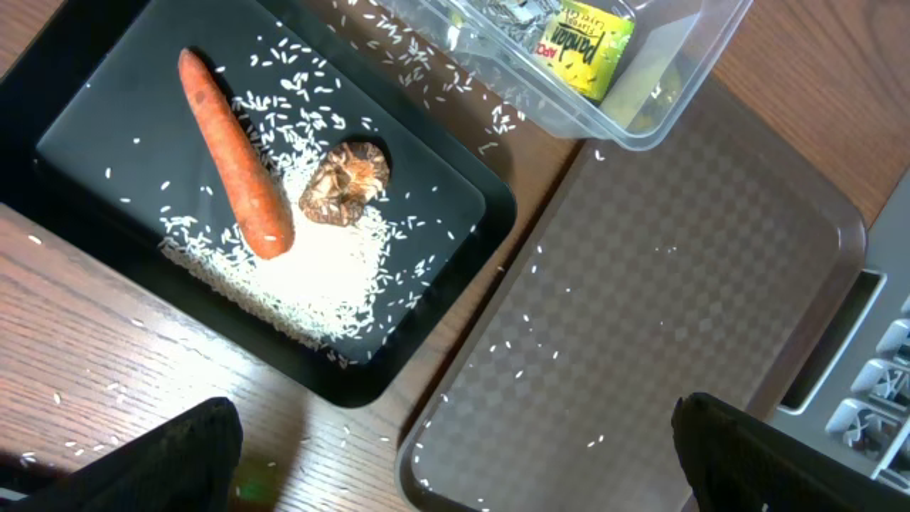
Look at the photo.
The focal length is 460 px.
**Question:** Is the shallow black tray located at (90, 87) left or right of the robot hand?
**Answer:** left

**Question:** Ignoring left-right and up-down, how far ahead of the fingers along the approach axis is the shallow black tray located at (90, 87)?
**Answer:** 22.3 centimeters

**Question:** Vertically, in the tool's frame, how far is it from the tool tip's line to the shallow black tray located at (90, 87)?
**Answer:** up: 4.2 centimeters

